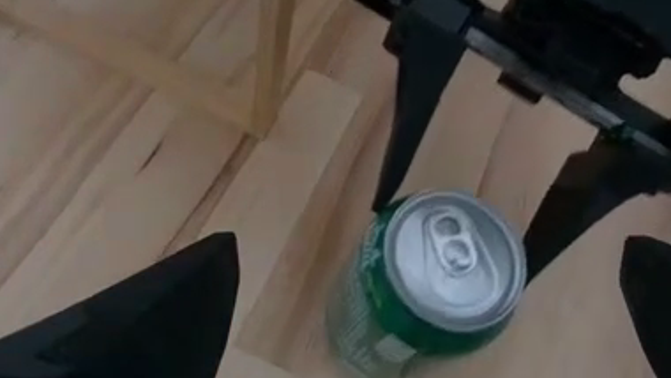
Prompt: Compute the depth of pixel (27, 75) in camera coordinates. (Unit: centimeters)
Response: roughly 34.3 cm

Prompt: Please report the distance between the lens and pixel (640, 85). (Unit: centimeters)
Response: roughly 42.1 cm

Prompt: Find the distance between pixel (186, 131) and the camera. (Unit: centimeters)
Response: roughly 34.4 cm

Prompt: what depth is pixel (643, 278) at
(Unit: centimeters)
Response: roughly 9.7 cm

